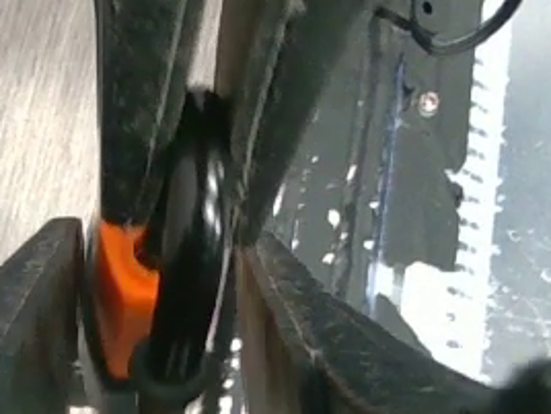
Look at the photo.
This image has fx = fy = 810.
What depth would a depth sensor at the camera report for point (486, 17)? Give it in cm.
39.6 centimeters
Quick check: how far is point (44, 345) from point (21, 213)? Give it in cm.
14.3 centimeters
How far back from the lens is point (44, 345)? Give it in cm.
11.7 centimeters
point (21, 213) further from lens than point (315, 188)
no
